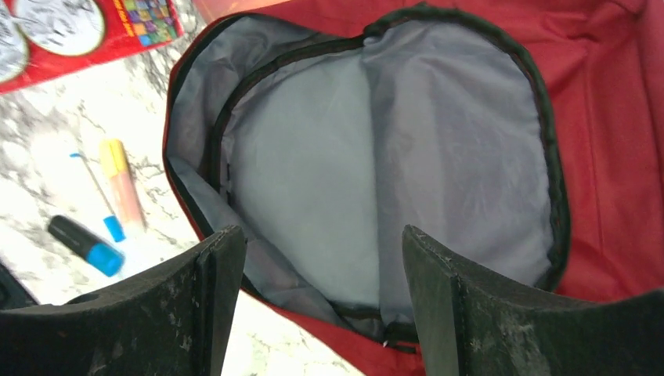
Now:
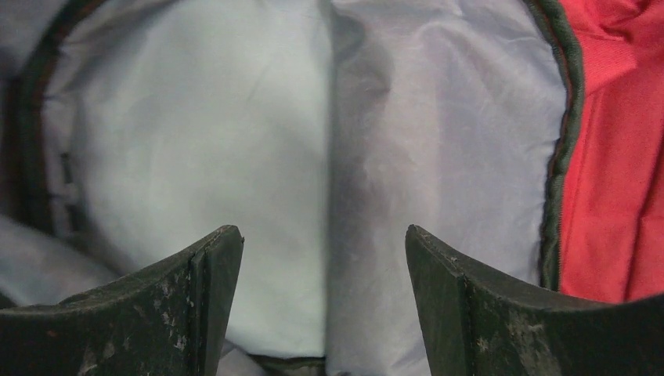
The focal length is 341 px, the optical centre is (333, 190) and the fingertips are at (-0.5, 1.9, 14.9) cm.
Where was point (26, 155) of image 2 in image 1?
[212, 163]
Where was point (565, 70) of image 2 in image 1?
[523, 67]
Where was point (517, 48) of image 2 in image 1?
[480, 60]
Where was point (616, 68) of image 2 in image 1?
[566, 58]
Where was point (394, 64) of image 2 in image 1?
[396, 84]
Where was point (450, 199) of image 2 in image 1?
[452, 165]
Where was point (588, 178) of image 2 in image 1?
[601, 152]
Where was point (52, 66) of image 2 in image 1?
[227, 120]
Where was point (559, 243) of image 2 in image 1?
[568, 200]
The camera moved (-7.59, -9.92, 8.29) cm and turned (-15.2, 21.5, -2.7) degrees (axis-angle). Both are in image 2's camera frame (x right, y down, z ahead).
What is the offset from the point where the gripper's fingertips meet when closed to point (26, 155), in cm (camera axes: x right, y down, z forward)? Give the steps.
Same point in image 1: (212, 163)
Lens distortion: small
Without the rotation = (212, 163) rotated by (15.2, -21.5, 2.7) degrees = (23, 35)
Disparity in y = 35 - 155 = -120 px
Pixels from centre = 35 - 190 = -155 px
Depth = (focal length * move down - pixels from centre * move ahead) / disparity = (341 * (-9.92) - (-155) * 8.29) / (-120) = (-3382.72 - (-1284.95)) / (-120) = -2097.77 / (-120) = 17.5 cm
Right of the camera ≈ -16.0 cm
Down from the camera ≈ -1.8 cm
Offset = (right, down, depth) - fingertips = (-16.0, -1.8, 17.5) - (-0.5, 1.9, 14.9) = (-15.5, -3.7, 2.6) cm
Between the fingers? no
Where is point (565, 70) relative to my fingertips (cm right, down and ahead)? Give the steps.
Same point in image 1: (523, 67)
Lens distortion: small
Without the rotation = (523, 67) rotated by (15.2, -21.5, 2.7) degrees = (399, -17)
Disparity in x = 399 - 565 = -166 px
Pixels from centre = 399 - 333 = 66 px
Depth = (focal length * move right - pixels from centre * move ahead) / disparity = (341 * (-7.59) - 66 * 8.29) / (-166) = (-2588.19 - 547.14) / (-166) = -3135.33 / (-166) = 18.9 cm
Right of the camera = (x - centre x) * depth / focal length = (565 - 333) * 18.9 / 341 = 12.9 cm
Down from the camera = (y - centre y) * depth / focal length = (70 - 190) * 18.9 / 341 = -6.7 cm
Offset = (right, down, depth) - fingertips = (12.9, -6.7, 18.9) - (-0.5, 1.9, 14.9) = (13.4, -8.6, 4.0) cm
Between the fingers? no
